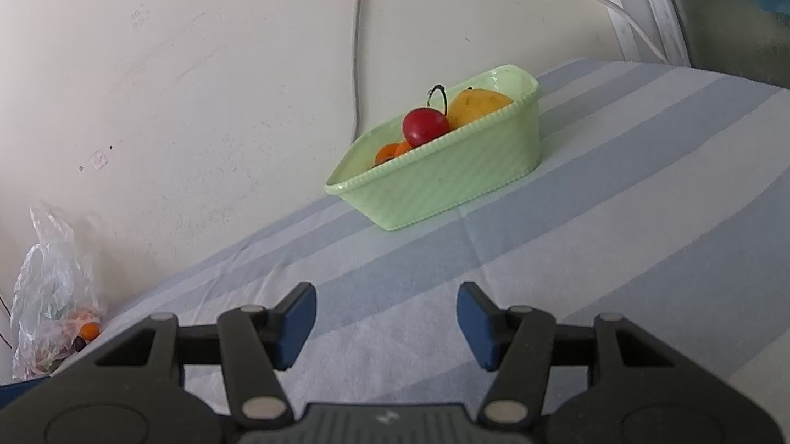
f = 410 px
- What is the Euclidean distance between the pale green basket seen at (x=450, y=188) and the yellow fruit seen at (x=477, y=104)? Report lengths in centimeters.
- They're about 5.8cm apart.
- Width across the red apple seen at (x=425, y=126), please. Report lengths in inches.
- Probably around 1.1in.
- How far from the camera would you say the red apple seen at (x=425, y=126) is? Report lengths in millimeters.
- The camera is 252mm from the red apple seen at (x=425, y=126).
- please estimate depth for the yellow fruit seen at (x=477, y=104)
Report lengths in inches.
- Roughly 10.1in from the viewpoint.
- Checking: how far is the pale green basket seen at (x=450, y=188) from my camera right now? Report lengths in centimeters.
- Somewhere near 27.0cm.
